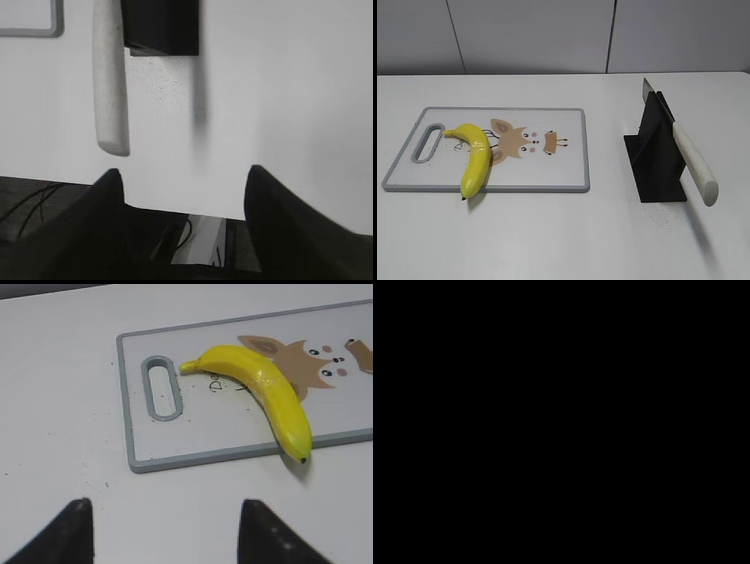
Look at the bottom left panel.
### Estimate the straight-line distance from the gripper tips to the slotted handle at pixel (x=162, y=387). Report lengths in cm. Digits only.
39.3

### Does the cutting board at pixel (x=224, y=452) appear on the left or right relative to the tool tip?
right

### Estimate how much forward motion is left before the fingertips draw even with the cutting board at pixel (x=224, y=452). Report lengths in cm. Digits only.
29.0

